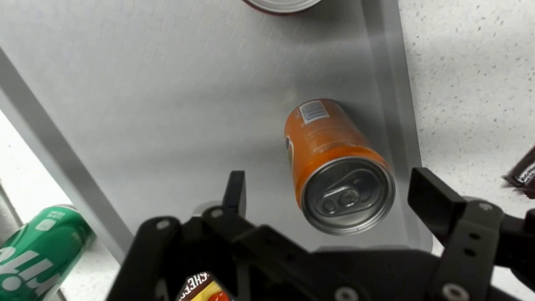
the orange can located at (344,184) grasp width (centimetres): 5.5
